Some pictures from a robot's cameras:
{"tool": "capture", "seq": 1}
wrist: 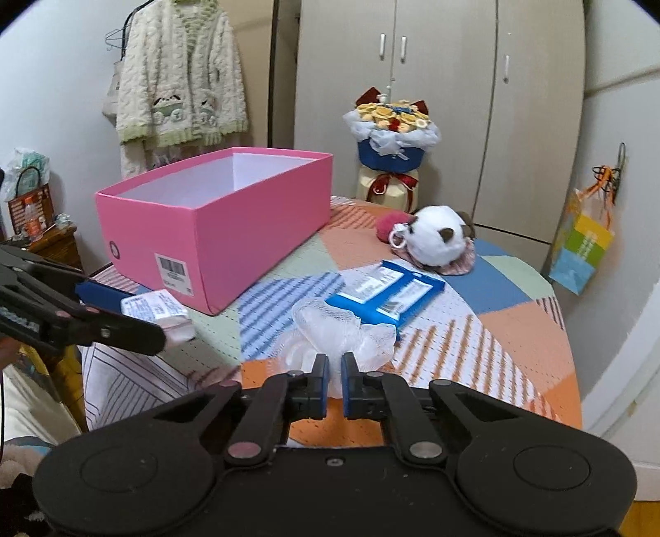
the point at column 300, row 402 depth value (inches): 3.6
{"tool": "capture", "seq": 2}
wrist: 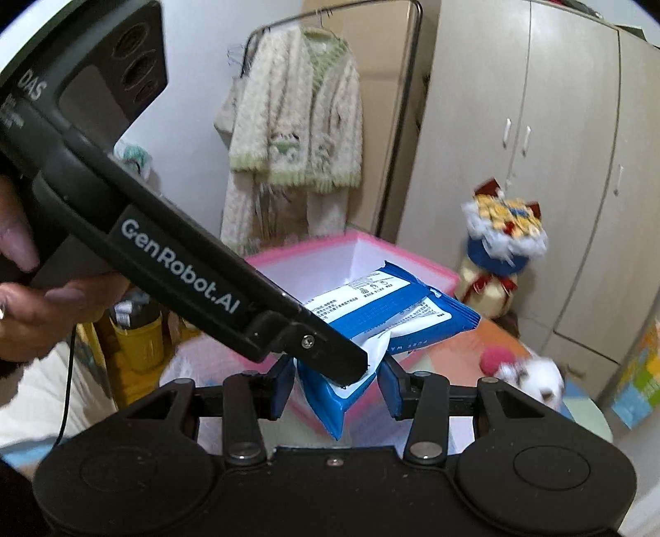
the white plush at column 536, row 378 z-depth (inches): 12.2
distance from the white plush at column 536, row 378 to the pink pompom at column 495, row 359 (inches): 3.9
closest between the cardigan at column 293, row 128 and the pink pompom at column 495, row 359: pink pompom
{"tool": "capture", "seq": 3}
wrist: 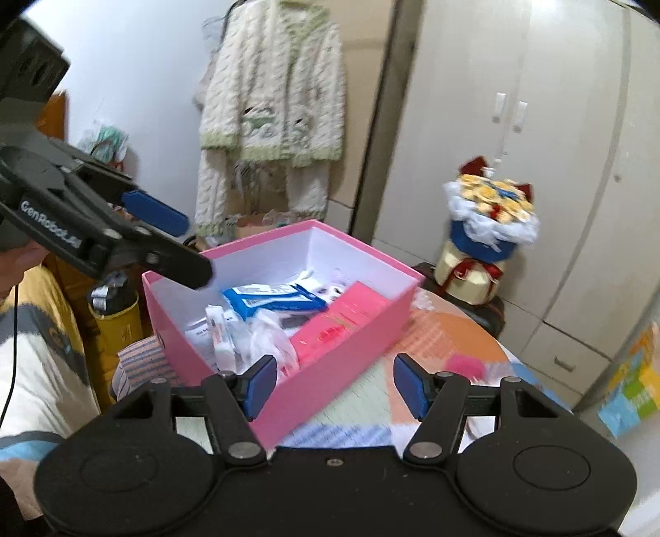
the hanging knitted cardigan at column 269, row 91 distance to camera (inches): 33.4
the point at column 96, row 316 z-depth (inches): 35.6
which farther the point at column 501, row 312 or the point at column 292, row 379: point at column 501, row 312
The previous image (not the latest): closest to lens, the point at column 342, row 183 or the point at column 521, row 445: point at column 521, row 445
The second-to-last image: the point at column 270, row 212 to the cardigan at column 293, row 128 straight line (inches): 29.4
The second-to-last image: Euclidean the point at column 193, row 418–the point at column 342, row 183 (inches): 48.0
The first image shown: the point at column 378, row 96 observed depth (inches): 30.7
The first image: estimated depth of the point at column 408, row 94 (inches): 34.1
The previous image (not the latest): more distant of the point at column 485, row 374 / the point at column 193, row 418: point at column 485, row 374
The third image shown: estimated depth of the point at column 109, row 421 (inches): 2.2
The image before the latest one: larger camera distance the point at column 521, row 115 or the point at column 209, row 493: point at column 521, row 115
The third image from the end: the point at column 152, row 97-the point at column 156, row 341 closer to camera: point at column 156, row 341
